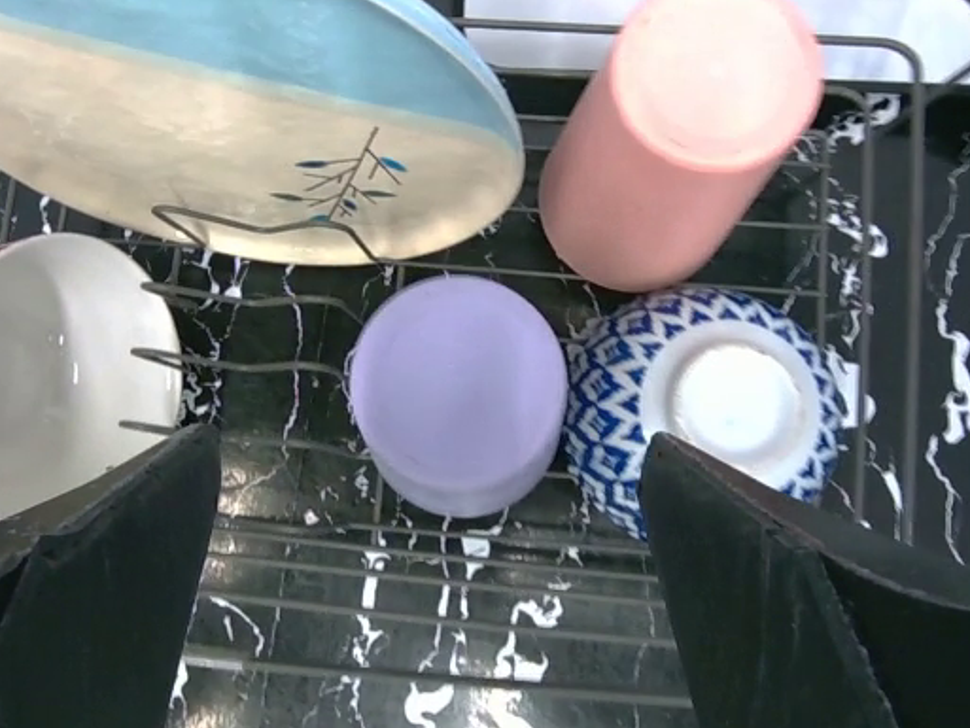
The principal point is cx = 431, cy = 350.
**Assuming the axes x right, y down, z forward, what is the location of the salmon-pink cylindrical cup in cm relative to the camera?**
8.0, -7.5, 21.1

